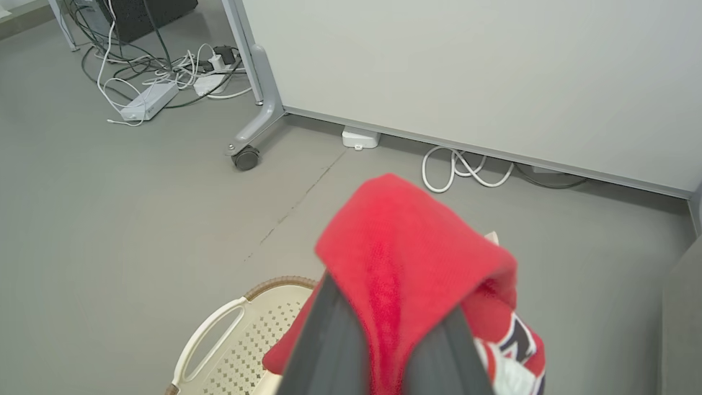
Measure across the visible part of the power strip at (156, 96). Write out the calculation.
Actual size ~ 21.2 cm
Opposite edges: (126, 121), (175, 82)
Apparent size = sqrt((175 - 126)**2 + (121 - 82)**2) = 63 px
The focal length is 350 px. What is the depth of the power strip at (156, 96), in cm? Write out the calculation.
Depth = focal length * actual size / apparent size = 350 * 21.2 / 63 = 117.8 cm
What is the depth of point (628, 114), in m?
0.57
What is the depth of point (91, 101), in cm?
119.9
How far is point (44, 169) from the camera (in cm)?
93.6
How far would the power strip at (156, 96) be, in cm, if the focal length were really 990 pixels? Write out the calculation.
Depth = focal length * actual size / apparent size = 990 * 21.2 / 63 = 333.1 cm
